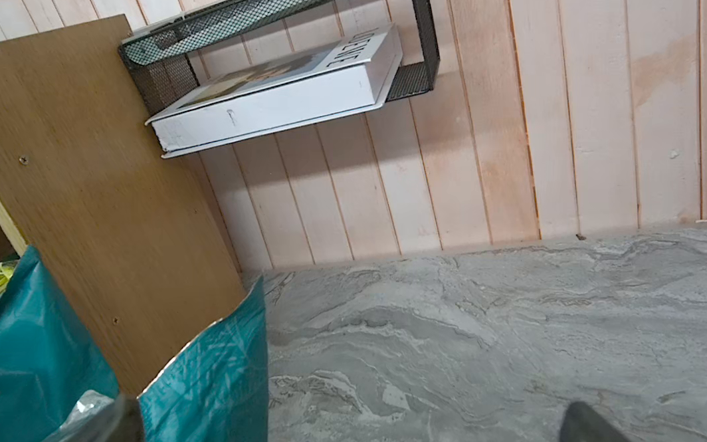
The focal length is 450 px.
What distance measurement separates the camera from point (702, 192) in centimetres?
53.5

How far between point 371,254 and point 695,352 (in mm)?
401

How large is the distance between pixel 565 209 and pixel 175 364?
0.54m

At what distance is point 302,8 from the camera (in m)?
0.41

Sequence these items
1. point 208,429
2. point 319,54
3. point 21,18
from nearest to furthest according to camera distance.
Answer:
point 208,429, point 319,54, point 21,18

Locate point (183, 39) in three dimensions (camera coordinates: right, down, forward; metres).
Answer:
(-0.181, -0.180, 0.454)

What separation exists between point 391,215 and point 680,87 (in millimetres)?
376

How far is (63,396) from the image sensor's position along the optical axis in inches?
10.54

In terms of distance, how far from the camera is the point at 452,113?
56.4 cm

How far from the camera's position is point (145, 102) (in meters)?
0.49

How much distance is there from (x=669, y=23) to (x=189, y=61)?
56.1 centimetres

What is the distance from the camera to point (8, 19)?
0.65 metres

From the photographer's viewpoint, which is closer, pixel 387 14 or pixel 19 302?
pixel 19 302

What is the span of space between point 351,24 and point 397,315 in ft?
1.12

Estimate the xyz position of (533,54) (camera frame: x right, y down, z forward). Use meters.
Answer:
(0.210, -0.184, 0.508)

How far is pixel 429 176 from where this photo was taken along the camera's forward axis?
61.3 centimetres

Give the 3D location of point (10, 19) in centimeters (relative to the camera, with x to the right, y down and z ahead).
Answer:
(-52.6, -28.9, 65.2)

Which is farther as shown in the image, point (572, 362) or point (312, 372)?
point (312, 372)

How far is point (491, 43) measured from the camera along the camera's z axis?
0.51 m

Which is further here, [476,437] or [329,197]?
[329,197]

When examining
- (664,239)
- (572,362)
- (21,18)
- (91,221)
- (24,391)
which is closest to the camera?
(24,391)

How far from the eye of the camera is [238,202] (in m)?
0.71

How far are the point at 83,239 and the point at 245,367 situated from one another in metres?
0.27
